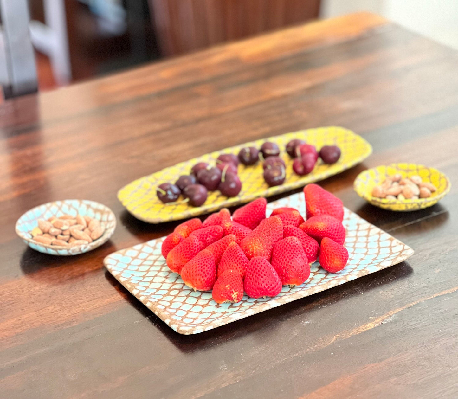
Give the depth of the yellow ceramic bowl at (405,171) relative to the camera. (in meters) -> 1.136 m.
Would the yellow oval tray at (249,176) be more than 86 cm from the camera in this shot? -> Yes.
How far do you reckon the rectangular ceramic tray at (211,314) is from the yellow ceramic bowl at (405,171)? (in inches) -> 13.3 in.
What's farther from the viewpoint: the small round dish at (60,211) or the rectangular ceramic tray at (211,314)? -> The small round dish.
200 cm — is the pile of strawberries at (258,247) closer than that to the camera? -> Yes.
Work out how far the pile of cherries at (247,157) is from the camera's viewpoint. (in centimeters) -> 119.8 cm.
